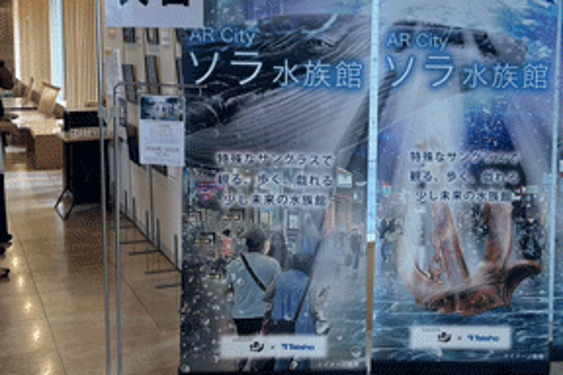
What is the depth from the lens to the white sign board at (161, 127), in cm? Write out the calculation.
Edges: (161, 95), (161, 166)
Physical span parallel to the image plane ≈ 32.3 cm
Span in the image = 166 - 95 = 71 px
Focal length ≈ 760 px
Distance = focal length × physical span / span in the image = 760 × 32.3 / 71 = 345.7 cm
